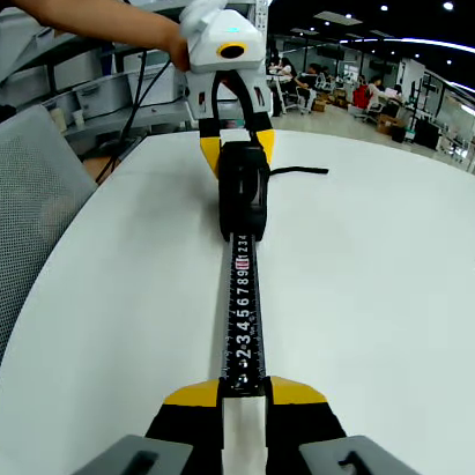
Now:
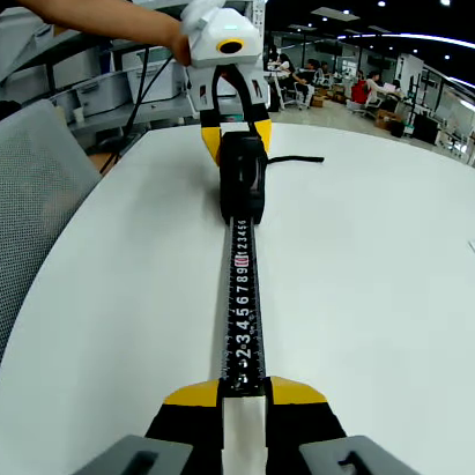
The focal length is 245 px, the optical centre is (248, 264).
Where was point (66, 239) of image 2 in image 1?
[61, 251]
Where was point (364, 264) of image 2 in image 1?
[368, 282]
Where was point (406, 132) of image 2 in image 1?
[407, 137]
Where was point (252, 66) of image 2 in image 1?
[254, 72]
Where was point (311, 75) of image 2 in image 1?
[313, 80]
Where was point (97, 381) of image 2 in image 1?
[94, 403]
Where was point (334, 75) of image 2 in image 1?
[336, 80]
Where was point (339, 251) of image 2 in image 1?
[342, 269]
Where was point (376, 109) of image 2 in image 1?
[377, 114]
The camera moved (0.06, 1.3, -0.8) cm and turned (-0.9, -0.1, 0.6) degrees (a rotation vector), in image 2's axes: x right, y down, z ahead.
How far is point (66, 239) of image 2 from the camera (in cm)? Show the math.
In image 1: (61, 251)
Lens distortion: too large to triangulate
Depth by eye ≈ 23.5 cm
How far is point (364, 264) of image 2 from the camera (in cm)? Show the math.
In image 1: (368, 282)
Lens distortion: too large to triangulate
Depth by eye ≈ 22.0 cm
